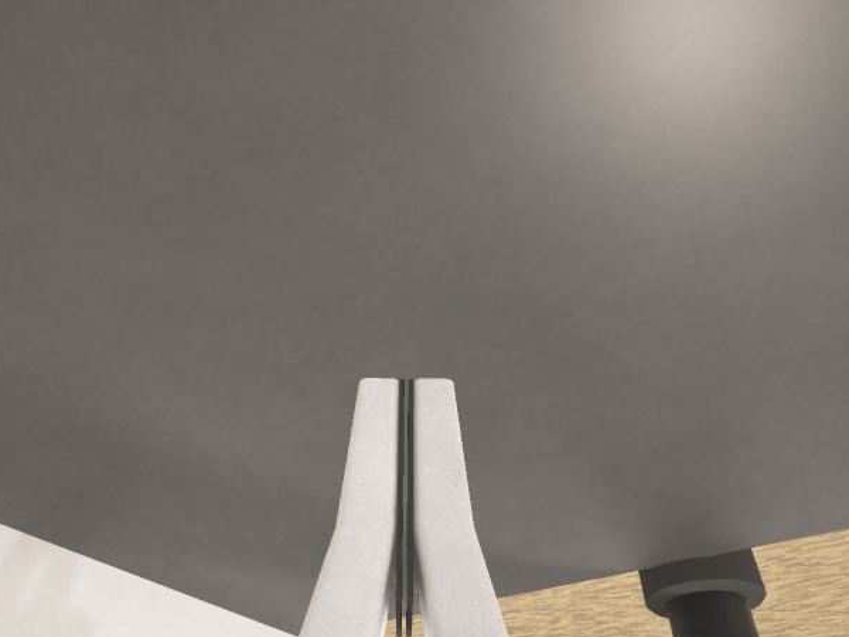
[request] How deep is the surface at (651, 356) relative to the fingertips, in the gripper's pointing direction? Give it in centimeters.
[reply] Approximately 12.2 cm.
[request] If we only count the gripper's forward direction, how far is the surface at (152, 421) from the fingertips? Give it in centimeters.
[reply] Approximately 13.2 cm.
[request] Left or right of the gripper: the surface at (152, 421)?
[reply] Left.
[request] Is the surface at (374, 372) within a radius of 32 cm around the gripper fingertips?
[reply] Yes.
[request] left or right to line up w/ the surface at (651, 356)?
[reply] Right.
